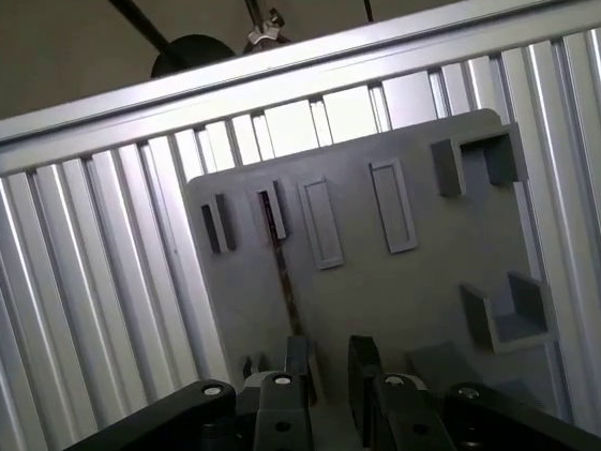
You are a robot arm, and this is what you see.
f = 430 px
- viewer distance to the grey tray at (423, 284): 27.6 cm.
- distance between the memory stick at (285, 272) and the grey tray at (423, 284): 9.0 cm.
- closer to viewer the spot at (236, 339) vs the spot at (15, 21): The spot at (236, 339).
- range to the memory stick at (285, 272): 27.7 cm.
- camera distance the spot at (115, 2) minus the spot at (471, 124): 35.3 cm.
